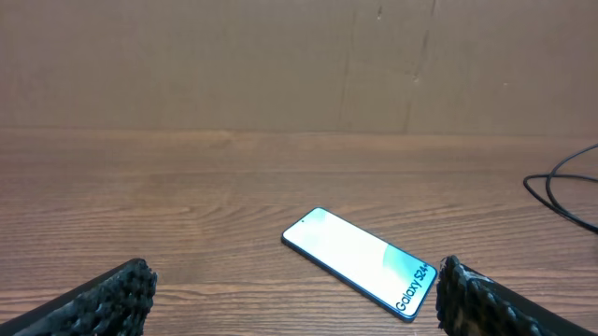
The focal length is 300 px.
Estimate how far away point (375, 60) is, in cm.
58.1
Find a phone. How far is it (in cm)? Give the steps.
Location: (385, 273)
Edge pixels: (290, 226), (425, 297)
Apparent span = √((425 - 290)² + (297 - 226)²) = 153 px
True span ≈ 15.8 cm
Distance = focal length · true span / apparent span = 300 · 15.8 / 153 = 31.0 cm
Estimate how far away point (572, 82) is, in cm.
63.8
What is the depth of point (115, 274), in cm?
7.8
